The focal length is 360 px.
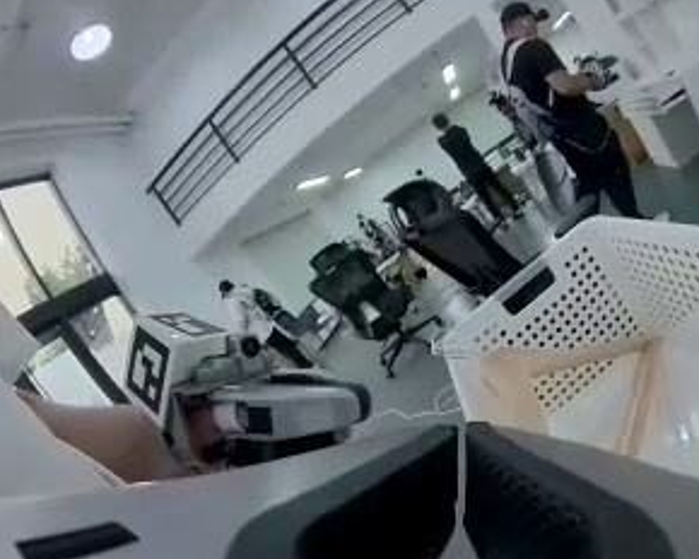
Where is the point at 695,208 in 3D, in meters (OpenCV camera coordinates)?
(2.057, -0.411, 1.525)

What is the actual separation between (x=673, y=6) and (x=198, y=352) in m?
3.004

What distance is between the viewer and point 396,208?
4.142 ft

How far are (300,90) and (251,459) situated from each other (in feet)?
15.674

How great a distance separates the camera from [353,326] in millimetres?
2979

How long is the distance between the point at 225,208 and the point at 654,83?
17.028 feet

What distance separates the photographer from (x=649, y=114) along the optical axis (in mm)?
1867

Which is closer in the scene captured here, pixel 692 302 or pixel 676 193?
pixel 692 302

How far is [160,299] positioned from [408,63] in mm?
4509

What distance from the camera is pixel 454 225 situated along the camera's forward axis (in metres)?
1.094

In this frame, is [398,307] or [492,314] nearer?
[492,314]

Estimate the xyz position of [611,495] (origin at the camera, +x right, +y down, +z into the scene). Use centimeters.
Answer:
(4.9, 4.6, 5.5)

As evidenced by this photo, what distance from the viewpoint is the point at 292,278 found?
568.4cm

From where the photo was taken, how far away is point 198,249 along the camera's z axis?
560.3 centimetres

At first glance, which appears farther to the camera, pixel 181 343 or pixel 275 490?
pixel 181 343

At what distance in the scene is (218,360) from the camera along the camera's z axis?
29.1 cm

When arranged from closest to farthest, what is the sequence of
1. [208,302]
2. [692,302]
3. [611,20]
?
[692,302], [611,20], [208,302]

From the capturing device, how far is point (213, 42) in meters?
4.257

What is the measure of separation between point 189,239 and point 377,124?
3274mm

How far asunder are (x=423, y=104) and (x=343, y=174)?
4.698 feet

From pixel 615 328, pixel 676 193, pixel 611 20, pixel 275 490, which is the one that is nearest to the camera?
pixel 275 490

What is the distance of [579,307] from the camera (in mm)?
407

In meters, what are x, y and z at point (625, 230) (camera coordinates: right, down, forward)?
(0.303, -0.052, 0.324)
